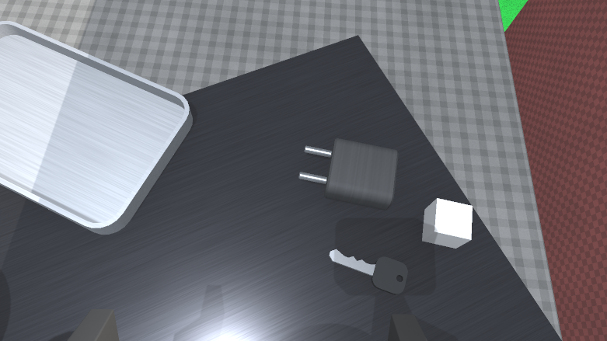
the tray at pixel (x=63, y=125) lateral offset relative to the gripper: left 5 inches
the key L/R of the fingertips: right
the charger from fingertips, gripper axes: right 2 inches, then up 0 inches, then forward 5 inches
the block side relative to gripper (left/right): right
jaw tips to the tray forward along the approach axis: 6 inches
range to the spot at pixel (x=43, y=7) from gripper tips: 12 inches
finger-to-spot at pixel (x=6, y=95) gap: 10 inches
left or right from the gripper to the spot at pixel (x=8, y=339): left
